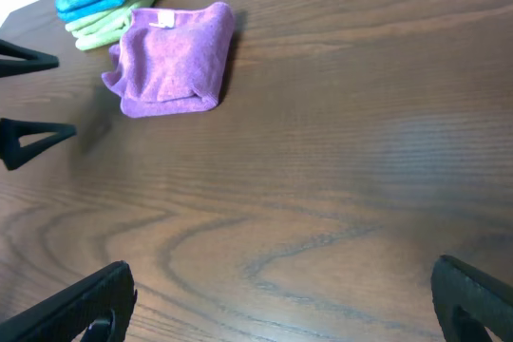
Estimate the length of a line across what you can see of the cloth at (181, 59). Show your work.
Actual span ≈ 13.6 cm
Endpoints: (115, 64), (226, 56)
Apparent span = sqrt((226 - 115)^2 + (64 - 56)^2) = 111 px
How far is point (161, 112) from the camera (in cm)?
36.4
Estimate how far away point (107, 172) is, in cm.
37.7
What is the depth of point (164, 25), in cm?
38.0
